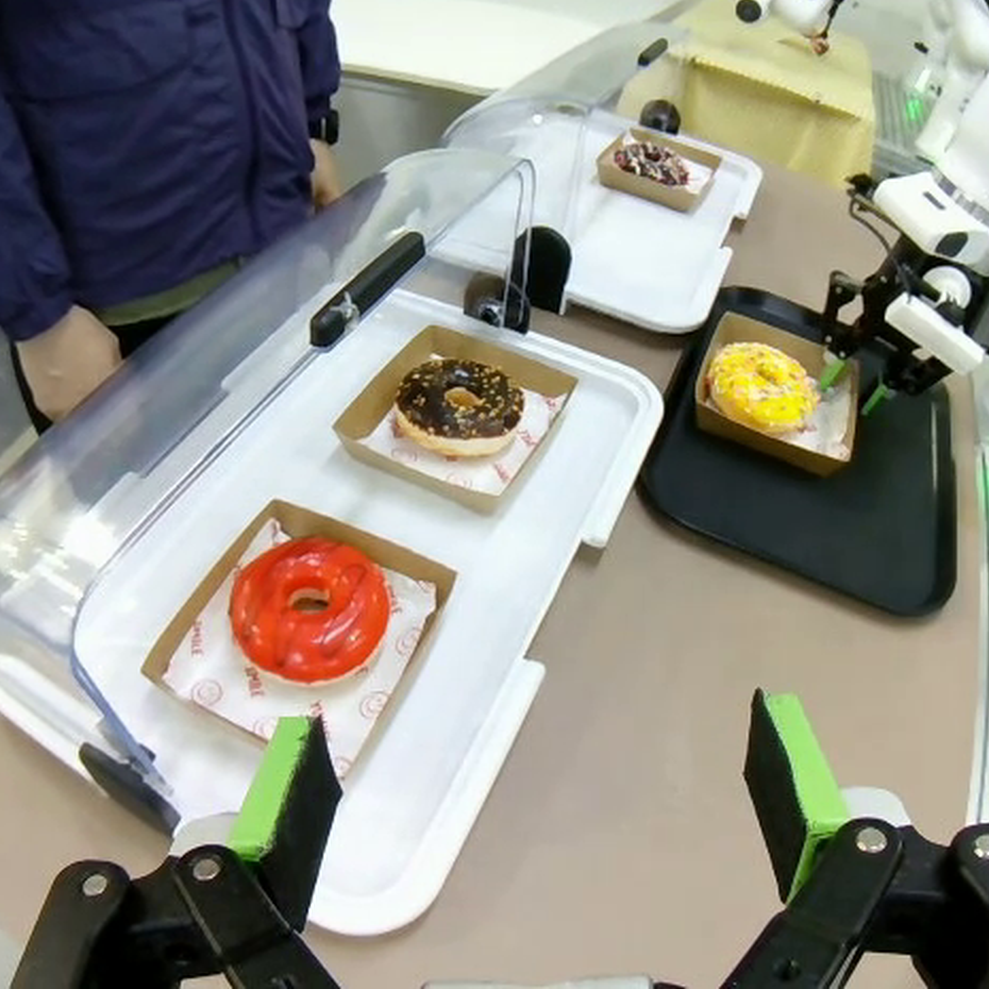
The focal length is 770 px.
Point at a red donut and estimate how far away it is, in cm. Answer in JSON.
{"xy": [307, 600], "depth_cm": 43.0}
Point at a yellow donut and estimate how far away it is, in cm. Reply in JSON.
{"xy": [762, 388], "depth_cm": 58.7}
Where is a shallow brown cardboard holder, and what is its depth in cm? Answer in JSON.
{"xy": [441, 341], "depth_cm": 60.4}
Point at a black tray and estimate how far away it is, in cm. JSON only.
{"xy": [870, 530], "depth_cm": 54.7}
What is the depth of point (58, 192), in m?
0.539
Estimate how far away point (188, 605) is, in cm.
42.9
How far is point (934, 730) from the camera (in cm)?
43.1
